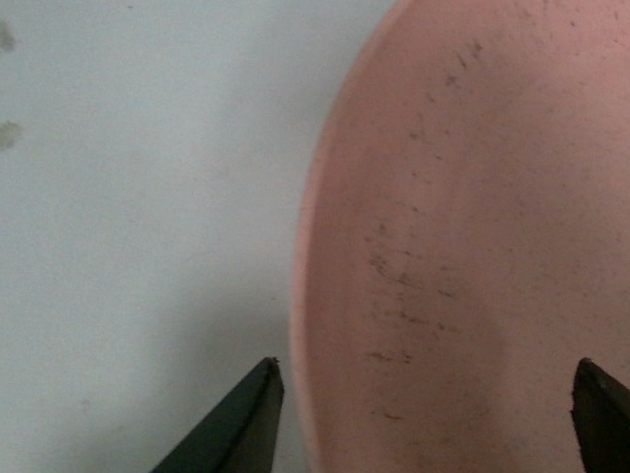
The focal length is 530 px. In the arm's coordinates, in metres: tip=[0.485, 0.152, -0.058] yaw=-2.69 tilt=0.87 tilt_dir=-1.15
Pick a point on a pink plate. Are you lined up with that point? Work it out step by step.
Pink plate: pixel (547, 185)
Where the gripper would land, going straight down: (406, 370)
Offset right in the picture ~ 0.036 m
Offset up in the picture ~ 0.046 m
Picture right, in the arm's axes = (cos(yaw), sin(yaw)) = (cos(-2.69), sin(-2.69)) = (-0.900, -0.436)
Picture up, in the arm's axes = (-sin(yaw), cos(yaw)) = (0.436, -0.900)
Move = offset right * picture right + offset up * picture up = 0.036 * (-0.900, -0.436) + 0.046 * (0.436, -0.900) = (-0.012, -0.057) m
New position = tip + move = (0.485, 0.152) + (-0.012, -0.057) = (0.473, 0.095) m
Length of the move = sqrt((-0.012)**2 + (-0.057)**2) = 0.058 m
Lined up (within 0.02 m)? 0.058 >= 0.02, so no
